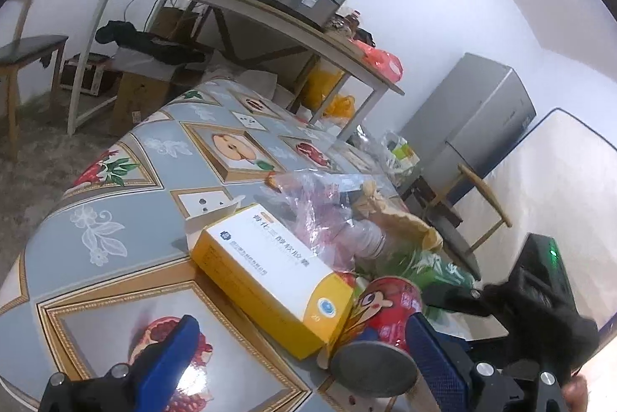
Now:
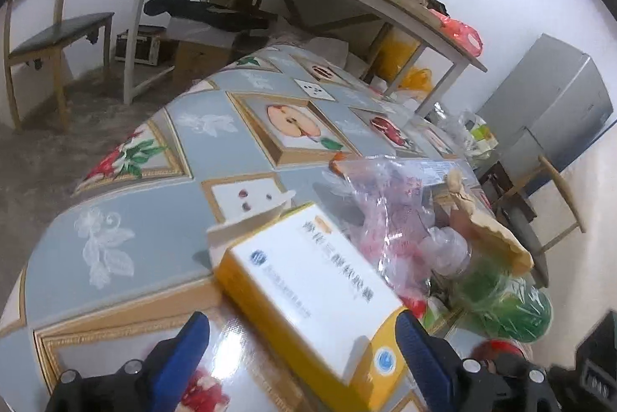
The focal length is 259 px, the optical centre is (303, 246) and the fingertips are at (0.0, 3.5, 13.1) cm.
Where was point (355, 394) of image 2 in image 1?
[309, 328]
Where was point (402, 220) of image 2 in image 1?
[326, 217]
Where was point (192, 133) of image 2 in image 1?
[158, 154]
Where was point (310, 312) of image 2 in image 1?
[265, 271]
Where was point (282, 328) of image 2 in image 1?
[247, 285]
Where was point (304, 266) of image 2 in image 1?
[257, 242]
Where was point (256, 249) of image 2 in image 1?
[223, 230]
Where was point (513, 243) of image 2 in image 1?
[420, 224]
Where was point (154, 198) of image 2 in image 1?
[135, 201]
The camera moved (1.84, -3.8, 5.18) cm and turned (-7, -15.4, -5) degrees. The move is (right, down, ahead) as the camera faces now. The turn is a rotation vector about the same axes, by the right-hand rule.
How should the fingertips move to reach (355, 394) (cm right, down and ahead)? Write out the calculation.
Same point in image 1: (309, 328)
Lens distortion: too large to triangulate
Estimated depth ≈ 11.3 cm
Right of the camera ≈ 2.6 cm
Down from the camera ≈ 7.4 cm
From the fingertips = (right, down, depth) - fingertips = (2.6, 7.4, 11.3) - (0.0, 3.5, 13.1) = (2.6, 3.9, -1.8) cm
If I closed now, would that point be between the fingertips? no
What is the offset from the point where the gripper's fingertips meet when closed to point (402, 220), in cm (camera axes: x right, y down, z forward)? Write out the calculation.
Same point in image 1: (326, 217)
Lens distortion: small
Without the rotation = (326, 217) rotated by (7, 15.4, 5) degrees = (405, 187)
Disparity in y = 187 - 220 = -33 px
Pixels from centre = 187 - 246 = -59 px
Depth = (focal length × move down - pixels from centre × move ahead) / disparity = (259 × (-3.8) - (-59) × 5.18) / (-33) = (-984.2 - (-305.62)) / (-33) = -678.58 / (-33) = 20.6 cm
Right of the camera ≈ 8.3 cm
Down from the camera ≈ -2.1 cm
From the fingertips = (right, down, depth) - fingertips = (8.3, -2.1, 20.6) - (0.0, 3.5, 13.1) = (8.3, -5.6, 7.5) cm
If I closed now, would that point be between the fingertips? no
